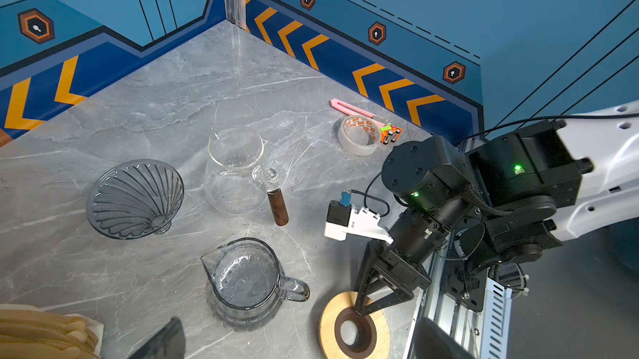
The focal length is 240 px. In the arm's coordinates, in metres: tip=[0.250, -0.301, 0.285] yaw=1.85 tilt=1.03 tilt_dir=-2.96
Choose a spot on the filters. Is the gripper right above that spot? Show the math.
Filters: pixel (24, 348)
Spot straight below the gripper: (266, 349)
Offset right in the picture: about -0.233 m
Offset up in the picture: about -0.001 m
Picture right, in the arm's axes = (cos(yaw), sin(yaw)) = (cos(1.85), sin(1.85)) = (-0.276, 0.961)
Picture up, in the arm's axes = (-sin(yaw), cos(yaw)) = (-0.961, -0.276)
Move = offset right * picture right + offset up * picture up = -0.233 * (-0.276, 0.961) + (-0.001) * (-0.961, -0.276) = (0.065, -0.224) m
Goal = tip + move = (0.250, -0.301) + (0.065, -0.224) = (0.315, -0.525) m
Length of the move = sqrt(0.065^2 + (-0.224)^2) = 0.233 m
Lined up (within 0.02 m)? 0.233 >= 0.02, so no
